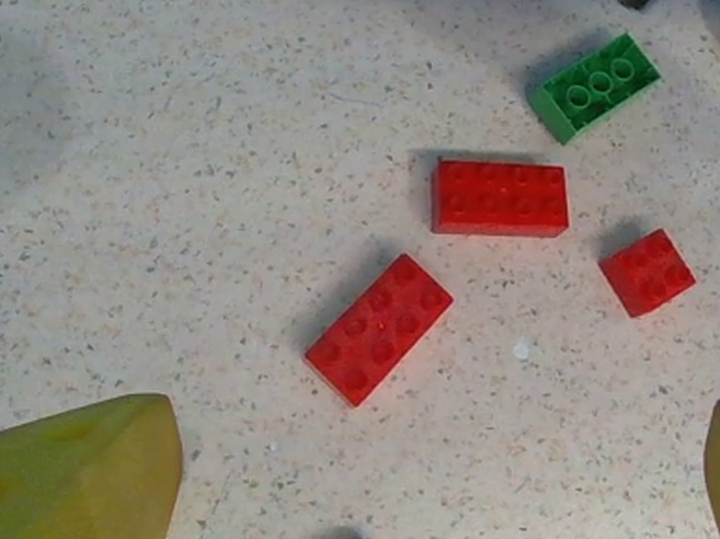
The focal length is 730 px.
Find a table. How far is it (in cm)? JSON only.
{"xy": [438, 439], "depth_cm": 32.0}
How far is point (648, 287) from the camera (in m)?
0.343
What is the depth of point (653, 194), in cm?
38.5
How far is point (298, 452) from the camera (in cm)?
30.7
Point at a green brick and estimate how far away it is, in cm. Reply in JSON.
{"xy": [594, 84], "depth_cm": 38.6}
